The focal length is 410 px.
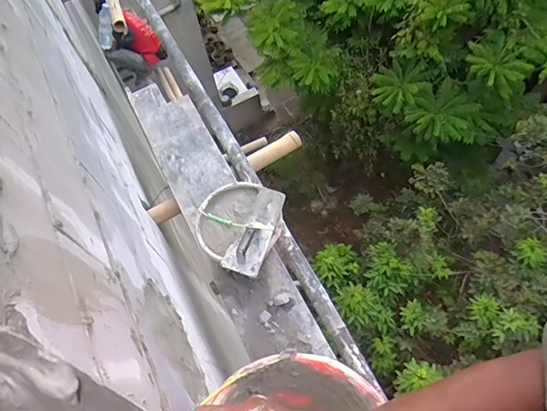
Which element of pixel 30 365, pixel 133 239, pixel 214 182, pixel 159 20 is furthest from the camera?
pixel 159 20

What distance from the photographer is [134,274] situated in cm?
81.9

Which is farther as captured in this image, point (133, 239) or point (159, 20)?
point (159, 20)

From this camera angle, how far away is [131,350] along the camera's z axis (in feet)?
1.939

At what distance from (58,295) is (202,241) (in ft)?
2.523

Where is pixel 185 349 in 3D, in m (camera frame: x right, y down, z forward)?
(-0.201, 0.329, 0.944)

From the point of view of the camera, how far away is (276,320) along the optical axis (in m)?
1.260

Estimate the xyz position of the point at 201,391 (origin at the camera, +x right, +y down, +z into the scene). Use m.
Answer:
(-0.154, 0.398, 0.881)

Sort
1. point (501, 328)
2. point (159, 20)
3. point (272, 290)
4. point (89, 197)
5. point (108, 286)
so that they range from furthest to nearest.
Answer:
point (501, 328) > point (159, 20) > point (272, 290) > point (89, 197) > point (108, 286)

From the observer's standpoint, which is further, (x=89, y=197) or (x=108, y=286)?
(x=89, y=197)

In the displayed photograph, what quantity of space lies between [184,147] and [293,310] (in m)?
0.739

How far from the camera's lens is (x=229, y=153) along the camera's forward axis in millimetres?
1558

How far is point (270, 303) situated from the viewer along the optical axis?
1281 millimetres

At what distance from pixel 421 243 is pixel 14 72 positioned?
2.483 m

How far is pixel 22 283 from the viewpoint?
391 mm

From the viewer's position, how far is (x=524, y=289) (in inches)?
98.29

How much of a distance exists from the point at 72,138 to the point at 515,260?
256.9 centimetres

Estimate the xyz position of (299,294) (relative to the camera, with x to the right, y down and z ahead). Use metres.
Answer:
(0.081, 0.277, 1.279)

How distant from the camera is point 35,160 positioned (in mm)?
593

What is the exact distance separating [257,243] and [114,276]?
0.547 m

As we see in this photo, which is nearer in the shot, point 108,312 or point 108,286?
point 108,312

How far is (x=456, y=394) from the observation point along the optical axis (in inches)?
12.93

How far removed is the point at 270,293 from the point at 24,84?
871 millimetres
